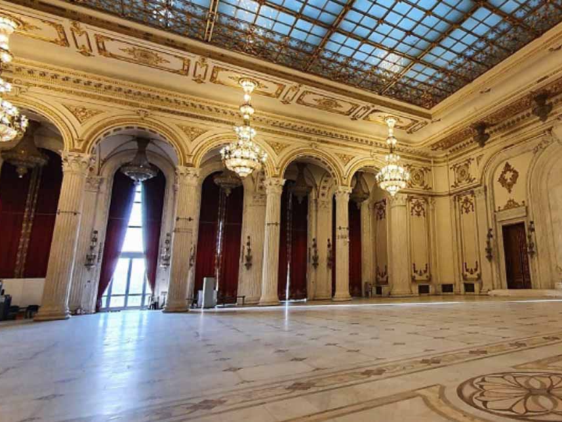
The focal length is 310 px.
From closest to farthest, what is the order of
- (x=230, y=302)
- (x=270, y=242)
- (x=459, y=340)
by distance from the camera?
(x=459, y=340) → (x=270, y=242) → (x=230, y=302)

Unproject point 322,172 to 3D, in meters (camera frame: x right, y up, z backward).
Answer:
(1.62, 1.49, -12.22)

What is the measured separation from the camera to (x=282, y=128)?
982cm

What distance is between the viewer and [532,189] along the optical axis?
357 inches

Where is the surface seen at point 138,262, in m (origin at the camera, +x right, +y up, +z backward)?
(-4.78, -1.73, -10.59)

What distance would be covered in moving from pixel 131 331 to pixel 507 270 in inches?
417

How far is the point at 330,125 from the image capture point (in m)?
10.5

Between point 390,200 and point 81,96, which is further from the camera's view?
point 390,200

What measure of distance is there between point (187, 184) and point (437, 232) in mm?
9105

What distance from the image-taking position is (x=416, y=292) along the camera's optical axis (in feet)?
35.5

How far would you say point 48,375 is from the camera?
7.42 ft

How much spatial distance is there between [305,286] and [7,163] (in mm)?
9881

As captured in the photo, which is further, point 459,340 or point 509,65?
point 509,65

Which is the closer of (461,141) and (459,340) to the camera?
(459,340)

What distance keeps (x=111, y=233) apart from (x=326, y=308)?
284 inches

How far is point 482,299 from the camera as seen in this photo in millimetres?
8084

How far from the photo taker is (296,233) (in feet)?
39.2

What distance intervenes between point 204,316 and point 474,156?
1040cm

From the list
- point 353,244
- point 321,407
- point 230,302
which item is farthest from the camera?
point 353,244

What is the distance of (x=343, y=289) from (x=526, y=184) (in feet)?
20.7

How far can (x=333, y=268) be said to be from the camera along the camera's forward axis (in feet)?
38.7

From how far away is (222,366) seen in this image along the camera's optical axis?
2.32 meters

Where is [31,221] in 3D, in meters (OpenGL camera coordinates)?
(-7.14, -0.30, -9.10)
